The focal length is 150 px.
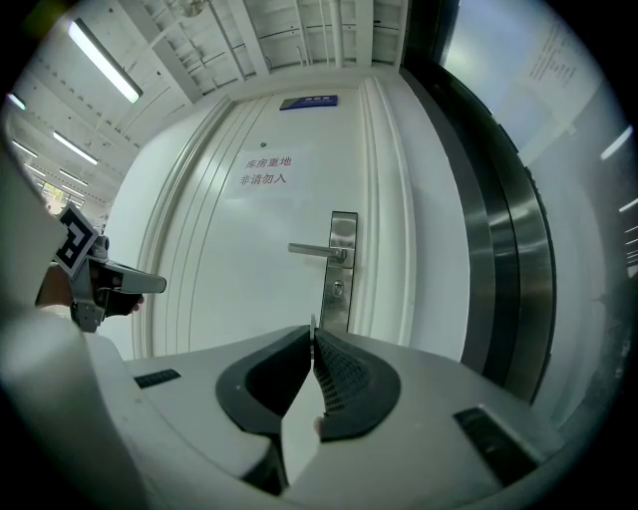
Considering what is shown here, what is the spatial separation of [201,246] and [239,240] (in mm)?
166

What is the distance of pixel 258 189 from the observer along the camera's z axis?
472mm

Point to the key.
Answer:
(313,321)

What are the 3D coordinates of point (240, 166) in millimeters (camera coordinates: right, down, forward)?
(-308, -345, 514)

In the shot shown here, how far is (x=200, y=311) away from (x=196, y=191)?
1.626ft

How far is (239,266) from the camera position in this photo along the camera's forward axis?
416 mm

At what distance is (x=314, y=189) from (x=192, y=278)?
0.51 metres

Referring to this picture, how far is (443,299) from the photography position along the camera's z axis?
29.7cm

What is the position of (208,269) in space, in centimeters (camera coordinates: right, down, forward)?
(-35.6, 5.4, 42.8)

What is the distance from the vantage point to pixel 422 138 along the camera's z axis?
41.5 cm

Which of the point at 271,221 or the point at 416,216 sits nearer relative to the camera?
the point at 416,216

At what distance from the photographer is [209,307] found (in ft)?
1.31

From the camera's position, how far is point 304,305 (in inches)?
14.56

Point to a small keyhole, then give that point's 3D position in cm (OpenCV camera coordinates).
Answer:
[338, 289], at (5.1, 8.9, 36.2)

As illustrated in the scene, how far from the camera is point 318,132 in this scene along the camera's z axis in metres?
0.51

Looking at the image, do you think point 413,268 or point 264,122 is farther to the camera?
point 264,122

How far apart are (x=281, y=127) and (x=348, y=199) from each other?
49.5 centimetres

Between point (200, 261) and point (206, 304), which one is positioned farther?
point (200, 261)

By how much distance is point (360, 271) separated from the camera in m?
0.36
